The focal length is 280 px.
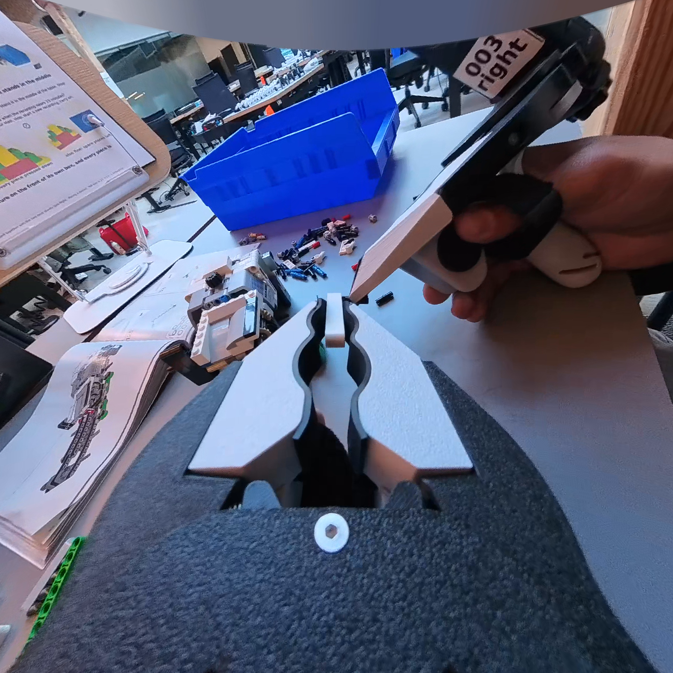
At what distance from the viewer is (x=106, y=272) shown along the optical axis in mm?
3197

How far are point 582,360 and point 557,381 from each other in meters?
0.021

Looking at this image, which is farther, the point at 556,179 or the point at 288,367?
the point at 556,179

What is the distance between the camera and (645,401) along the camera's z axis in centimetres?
13.9

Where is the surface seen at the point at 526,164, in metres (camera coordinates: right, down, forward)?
(0.102, -0.092, 0.152)

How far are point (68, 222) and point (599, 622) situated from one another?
52.8cm

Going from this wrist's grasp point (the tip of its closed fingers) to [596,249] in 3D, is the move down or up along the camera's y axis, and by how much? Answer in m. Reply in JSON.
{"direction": "up", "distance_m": 0.038}

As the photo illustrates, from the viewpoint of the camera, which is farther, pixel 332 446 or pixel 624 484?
pixel 332 446

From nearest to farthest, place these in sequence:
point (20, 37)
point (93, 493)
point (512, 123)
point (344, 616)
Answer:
point (344, 616) → point (512, 123) → point (93, 493) → point (20, 37)

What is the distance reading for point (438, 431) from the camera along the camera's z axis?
73 mm

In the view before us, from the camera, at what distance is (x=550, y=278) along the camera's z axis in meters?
0.205

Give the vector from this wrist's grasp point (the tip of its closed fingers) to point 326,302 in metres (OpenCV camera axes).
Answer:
(-0.005, -0.002, -0.018)

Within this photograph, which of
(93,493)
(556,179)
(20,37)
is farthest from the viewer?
(20,37)

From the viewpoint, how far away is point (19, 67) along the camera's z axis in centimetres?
36.2

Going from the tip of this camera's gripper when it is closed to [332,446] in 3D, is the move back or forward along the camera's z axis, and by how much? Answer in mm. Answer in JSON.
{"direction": "forward", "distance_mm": 25}

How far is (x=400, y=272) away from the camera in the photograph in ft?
0.871

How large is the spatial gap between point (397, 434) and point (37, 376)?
513 mm

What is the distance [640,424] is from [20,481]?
1.502 ft

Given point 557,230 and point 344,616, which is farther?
point 557,230

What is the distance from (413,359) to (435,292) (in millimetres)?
102

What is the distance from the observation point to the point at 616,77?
48.0 centimetres

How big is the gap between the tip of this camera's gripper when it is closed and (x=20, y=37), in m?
0.596

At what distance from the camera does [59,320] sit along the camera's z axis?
1.643 ft

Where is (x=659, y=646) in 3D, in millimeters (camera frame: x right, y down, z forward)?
(109, 104, 95)

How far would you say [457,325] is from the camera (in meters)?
0.206

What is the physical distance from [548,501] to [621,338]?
0.162 metres

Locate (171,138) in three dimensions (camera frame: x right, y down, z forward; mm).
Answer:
(-2356, -2826, 4025)
